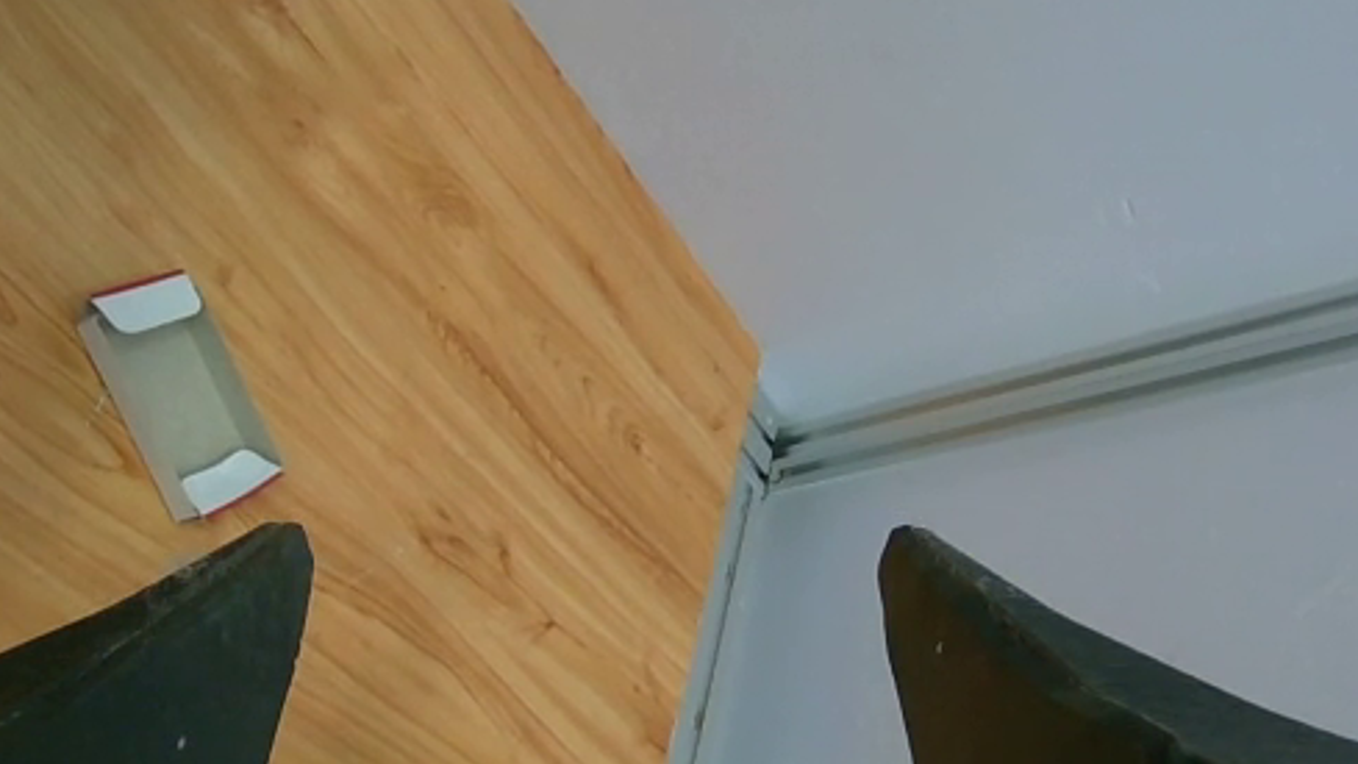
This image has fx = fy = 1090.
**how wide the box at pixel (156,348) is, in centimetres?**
3.8 centimetres

